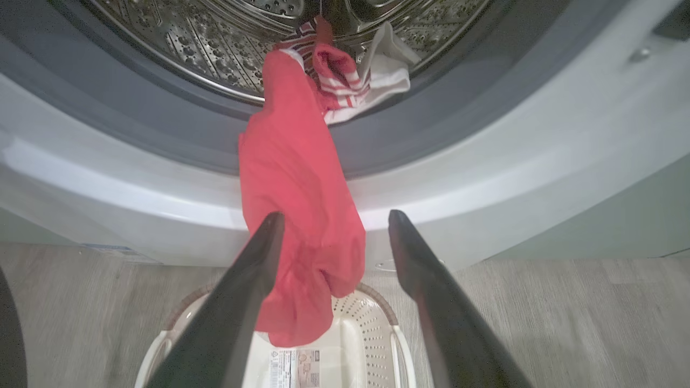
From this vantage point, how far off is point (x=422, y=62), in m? It's 0.216m away.
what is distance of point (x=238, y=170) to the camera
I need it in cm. Roughly 23.8cm.
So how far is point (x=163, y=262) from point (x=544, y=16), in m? Just about 0.561m.
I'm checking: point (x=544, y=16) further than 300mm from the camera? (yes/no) no
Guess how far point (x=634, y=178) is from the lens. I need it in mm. 216mm, roughly.
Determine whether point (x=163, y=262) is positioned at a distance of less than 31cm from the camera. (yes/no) no
